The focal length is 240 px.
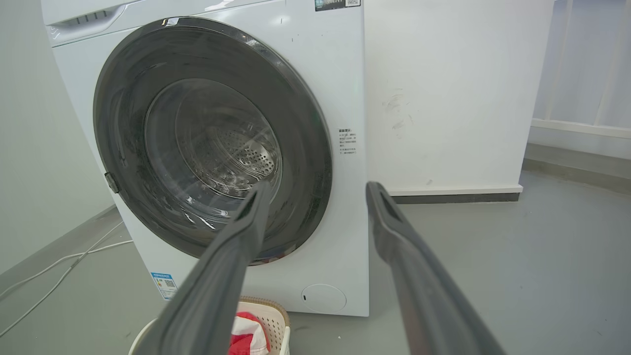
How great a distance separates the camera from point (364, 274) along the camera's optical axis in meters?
0.559

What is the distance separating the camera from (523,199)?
3.475 feet

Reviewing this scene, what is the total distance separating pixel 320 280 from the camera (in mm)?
585

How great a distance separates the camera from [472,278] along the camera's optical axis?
0.722 meters

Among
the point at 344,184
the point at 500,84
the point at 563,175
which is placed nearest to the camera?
the point at 344,184

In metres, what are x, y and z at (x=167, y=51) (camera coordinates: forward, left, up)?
(0.391, 0.241, 0.199)

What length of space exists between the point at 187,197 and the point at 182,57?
12.37 inches

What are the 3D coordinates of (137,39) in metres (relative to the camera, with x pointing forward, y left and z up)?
(0.384, 0.289, 0.216)

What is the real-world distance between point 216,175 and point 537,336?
0.853 meters

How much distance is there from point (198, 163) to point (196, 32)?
11.64 inches

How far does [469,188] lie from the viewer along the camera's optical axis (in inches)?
42.20

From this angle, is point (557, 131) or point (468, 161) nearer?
point (468, 161)

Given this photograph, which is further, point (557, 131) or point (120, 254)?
point (557, 131)

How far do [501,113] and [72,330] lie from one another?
65.50 inches

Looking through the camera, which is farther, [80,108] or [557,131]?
[557,131]

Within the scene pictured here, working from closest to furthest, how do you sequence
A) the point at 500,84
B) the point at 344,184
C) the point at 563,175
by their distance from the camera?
the point at 344,184, the point at 500,84, the point at 563,175

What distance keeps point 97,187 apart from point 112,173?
97.4 centimetres

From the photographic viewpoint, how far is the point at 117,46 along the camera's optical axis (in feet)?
1.315

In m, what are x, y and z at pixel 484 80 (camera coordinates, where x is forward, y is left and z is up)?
(0.906, -0.645, 0.352)

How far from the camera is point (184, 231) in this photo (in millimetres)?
546

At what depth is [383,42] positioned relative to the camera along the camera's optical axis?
910 mm

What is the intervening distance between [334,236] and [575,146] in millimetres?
1679

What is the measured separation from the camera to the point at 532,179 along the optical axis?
47.40 inches
